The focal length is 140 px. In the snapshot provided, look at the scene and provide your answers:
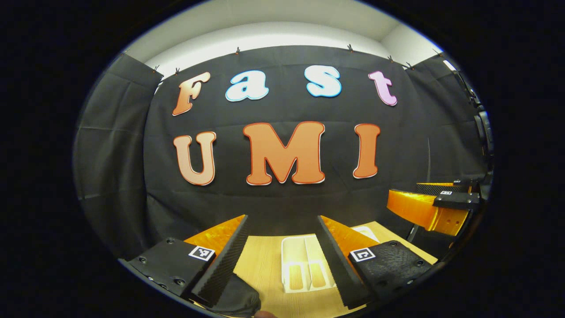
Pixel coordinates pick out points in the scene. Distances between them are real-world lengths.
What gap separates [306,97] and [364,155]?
415 mm

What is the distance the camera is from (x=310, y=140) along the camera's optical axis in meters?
0.610

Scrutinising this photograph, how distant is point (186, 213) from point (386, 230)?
124.9 cm

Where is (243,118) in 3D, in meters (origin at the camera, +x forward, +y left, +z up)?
(0.632, 0.183, 0.241)

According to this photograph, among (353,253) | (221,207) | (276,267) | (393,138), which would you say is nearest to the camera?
(353,253)

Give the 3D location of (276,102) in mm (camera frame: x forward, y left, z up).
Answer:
(623, 24, 327)

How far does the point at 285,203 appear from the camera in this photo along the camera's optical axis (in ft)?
2.207

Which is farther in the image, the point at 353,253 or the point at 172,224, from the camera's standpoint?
the point at 172,224

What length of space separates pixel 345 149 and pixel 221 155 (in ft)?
1.946

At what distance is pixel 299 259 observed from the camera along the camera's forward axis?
1.342 feet

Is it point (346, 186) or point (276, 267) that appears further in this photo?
point (346, 186)

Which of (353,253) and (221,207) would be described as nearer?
(353,253)

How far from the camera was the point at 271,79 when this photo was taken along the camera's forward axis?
0.619m

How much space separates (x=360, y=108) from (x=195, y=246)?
0.763 metres

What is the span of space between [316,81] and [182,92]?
82.5 centimetres

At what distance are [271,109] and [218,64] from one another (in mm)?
563

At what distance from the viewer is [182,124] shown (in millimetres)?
654

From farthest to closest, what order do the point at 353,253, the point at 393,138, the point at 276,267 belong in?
1. the point at 393,138
2. the point at 276,267
3. the point at 353,253

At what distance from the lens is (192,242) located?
0.074m

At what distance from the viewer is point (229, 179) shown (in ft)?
2.187

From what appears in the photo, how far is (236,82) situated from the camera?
0.634 m

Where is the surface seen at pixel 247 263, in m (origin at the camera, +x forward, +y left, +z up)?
(0.476, 0.156, -0.522)

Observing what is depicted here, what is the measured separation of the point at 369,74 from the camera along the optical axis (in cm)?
53.3
